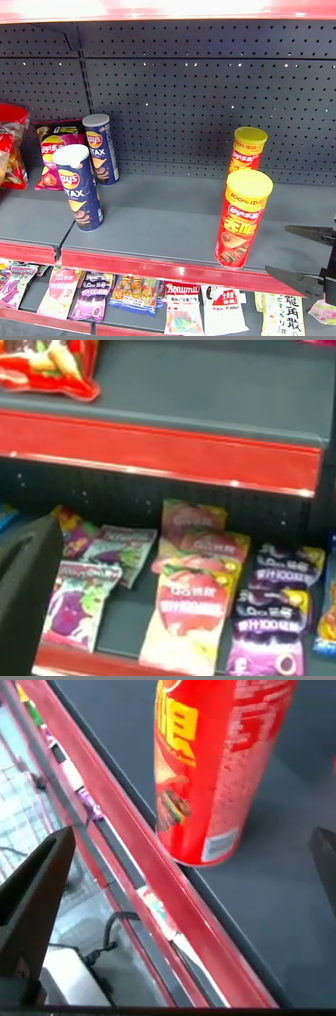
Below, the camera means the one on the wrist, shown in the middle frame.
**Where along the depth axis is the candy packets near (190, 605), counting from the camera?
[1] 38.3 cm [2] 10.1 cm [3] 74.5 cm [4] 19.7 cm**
3

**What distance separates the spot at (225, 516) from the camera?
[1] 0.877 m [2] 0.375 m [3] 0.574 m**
1

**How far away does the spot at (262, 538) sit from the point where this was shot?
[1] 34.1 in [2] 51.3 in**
1

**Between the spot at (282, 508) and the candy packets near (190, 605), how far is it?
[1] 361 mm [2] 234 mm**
2

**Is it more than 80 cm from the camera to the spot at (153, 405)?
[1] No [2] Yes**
1

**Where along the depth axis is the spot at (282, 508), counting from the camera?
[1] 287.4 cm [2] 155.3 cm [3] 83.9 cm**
3

